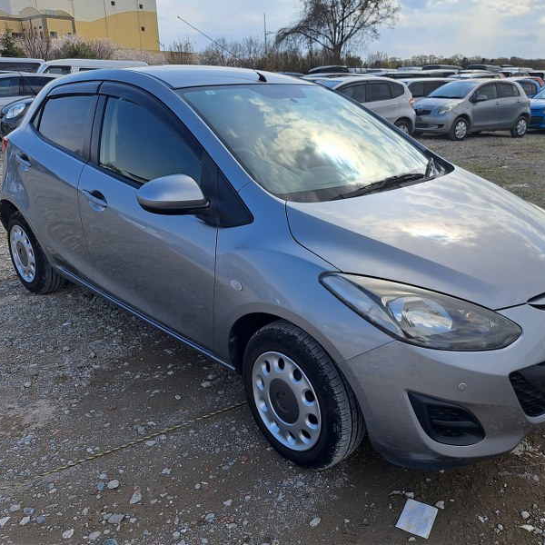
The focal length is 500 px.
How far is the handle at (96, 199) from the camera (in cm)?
252.3
